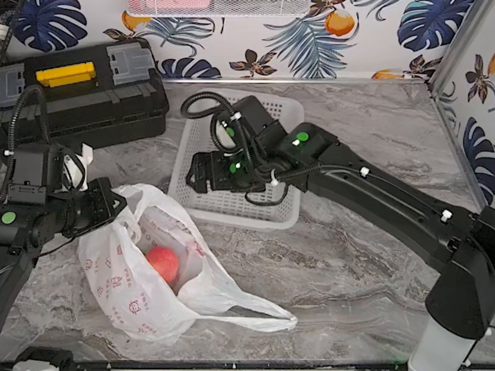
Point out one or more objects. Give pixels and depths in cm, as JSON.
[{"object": "pink peach", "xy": [167, 260], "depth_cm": 83.8}, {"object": "black yellow toolbox", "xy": [90, 95], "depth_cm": 97.5}]
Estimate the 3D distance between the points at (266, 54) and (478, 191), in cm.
62.4
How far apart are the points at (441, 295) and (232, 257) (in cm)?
48.9
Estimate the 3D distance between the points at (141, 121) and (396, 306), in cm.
64.9
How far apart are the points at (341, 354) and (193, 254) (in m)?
0.33
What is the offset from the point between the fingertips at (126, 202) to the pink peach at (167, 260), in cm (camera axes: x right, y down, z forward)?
6.5, 12.2, 7.2
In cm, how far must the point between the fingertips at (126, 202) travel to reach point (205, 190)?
14.6
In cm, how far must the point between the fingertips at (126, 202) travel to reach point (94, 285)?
15.7
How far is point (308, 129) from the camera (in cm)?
59.5
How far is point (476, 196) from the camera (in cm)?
104.1
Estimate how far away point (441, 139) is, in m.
1.13
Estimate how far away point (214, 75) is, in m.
1.27
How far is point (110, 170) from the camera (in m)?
1.05
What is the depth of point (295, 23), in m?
1.12
